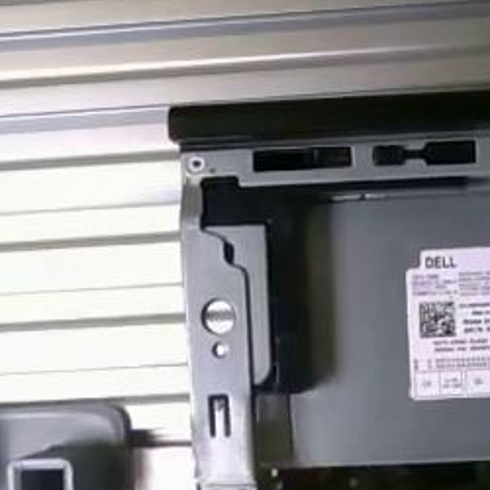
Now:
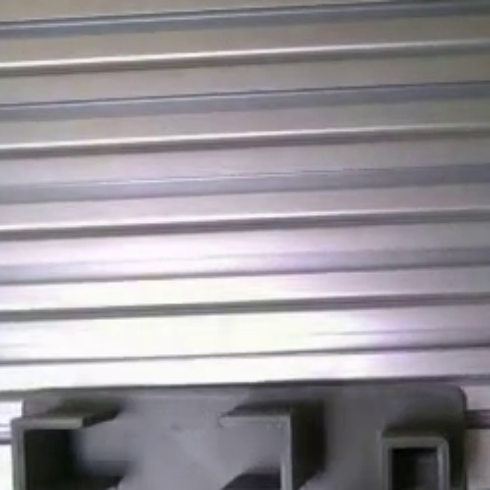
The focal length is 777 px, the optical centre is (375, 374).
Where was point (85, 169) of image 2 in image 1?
out of view
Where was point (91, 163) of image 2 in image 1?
out of view
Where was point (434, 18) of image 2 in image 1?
[81, 49]
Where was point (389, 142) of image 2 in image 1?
[43, 170]
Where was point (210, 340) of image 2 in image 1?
out of view
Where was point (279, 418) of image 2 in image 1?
out of view
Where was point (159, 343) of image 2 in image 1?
out of view
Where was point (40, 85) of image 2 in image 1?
out of view
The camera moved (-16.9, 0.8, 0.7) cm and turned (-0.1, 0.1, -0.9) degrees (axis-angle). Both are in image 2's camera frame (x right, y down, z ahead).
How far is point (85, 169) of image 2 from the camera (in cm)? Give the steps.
Match in image 1: out of view, so can't triangulate
Estimated depth ≈ 37.7 cm
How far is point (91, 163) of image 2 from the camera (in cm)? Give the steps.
Match in image 1: out of view, so can't triangulate
Estimated depth ≈ 37.7 cm
